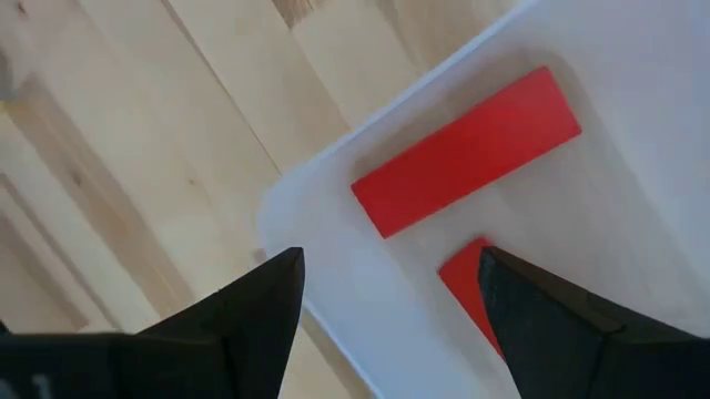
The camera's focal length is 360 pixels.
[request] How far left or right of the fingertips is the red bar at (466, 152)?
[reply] 1.3 inches to the right.
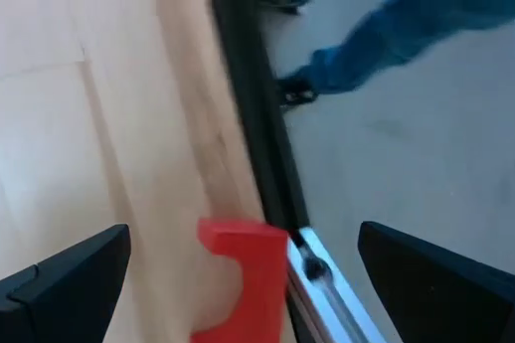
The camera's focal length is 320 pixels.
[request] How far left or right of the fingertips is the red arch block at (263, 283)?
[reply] 0.5 inches to the right.
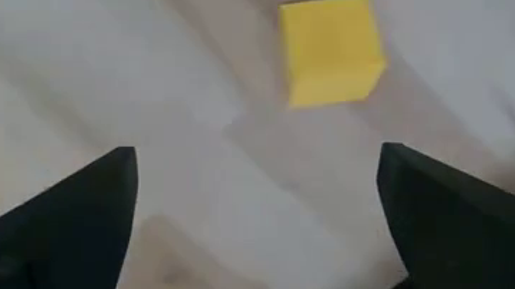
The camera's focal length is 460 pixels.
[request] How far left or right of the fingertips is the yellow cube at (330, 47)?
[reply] 1.3 inches to the right.
